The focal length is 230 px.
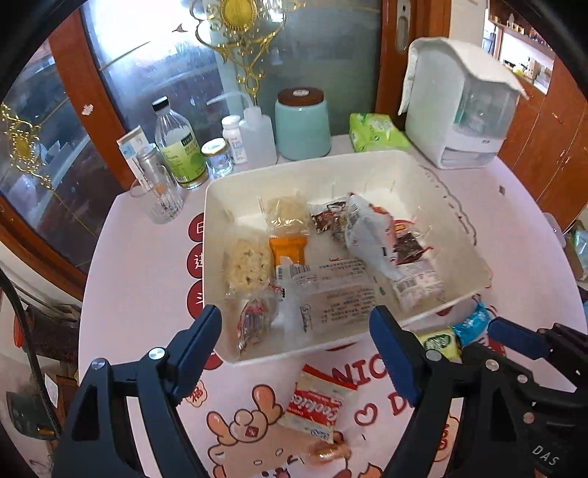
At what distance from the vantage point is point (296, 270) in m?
0.249

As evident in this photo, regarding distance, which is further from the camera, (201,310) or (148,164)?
(148,164)

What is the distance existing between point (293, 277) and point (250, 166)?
11.16 inches

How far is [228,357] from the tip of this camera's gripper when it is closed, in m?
0.122

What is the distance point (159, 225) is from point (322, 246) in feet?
1.009

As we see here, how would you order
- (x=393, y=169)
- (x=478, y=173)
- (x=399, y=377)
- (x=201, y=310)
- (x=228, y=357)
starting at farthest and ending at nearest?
(x=478, y=173)
(x=393, y=169)
(x=201, y=310)
(x=228, y=357)
(x=399, y=377)

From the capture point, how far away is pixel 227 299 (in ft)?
0.822

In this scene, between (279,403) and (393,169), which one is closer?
(279,403)

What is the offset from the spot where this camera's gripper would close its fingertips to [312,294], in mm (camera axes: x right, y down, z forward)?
(21, 13, 102)

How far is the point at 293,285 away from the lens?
0.245 m

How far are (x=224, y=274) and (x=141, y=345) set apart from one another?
183 mm

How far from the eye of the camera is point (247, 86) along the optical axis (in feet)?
1.216

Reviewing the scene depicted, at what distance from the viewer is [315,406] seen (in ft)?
0.662

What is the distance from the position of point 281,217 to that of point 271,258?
60 millimetres

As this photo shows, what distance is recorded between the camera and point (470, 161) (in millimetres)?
388

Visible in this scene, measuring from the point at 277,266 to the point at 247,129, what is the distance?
0.251 metres

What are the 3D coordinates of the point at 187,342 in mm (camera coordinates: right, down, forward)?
(-43, 38, 80)

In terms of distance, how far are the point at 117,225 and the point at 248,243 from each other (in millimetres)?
357

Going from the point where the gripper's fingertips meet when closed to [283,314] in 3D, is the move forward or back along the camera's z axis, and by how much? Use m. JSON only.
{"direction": "forward", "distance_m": 0.114}

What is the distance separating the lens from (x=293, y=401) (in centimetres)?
21.1

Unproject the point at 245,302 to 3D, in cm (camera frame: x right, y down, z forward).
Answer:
(-5.4, 6.1, 24.9)

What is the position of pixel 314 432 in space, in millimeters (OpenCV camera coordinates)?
(23, 197, 184)

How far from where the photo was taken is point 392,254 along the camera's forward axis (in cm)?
23.9

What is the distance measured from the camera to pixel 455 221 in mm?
232

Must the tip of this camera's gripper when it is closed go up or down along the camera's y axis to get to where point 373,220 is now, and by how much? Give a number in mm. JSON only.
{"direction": "up", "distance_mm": 66}

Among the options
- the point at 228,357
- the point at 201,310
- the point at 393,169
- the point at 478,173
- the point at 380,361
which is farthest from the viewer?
the point at 478,173
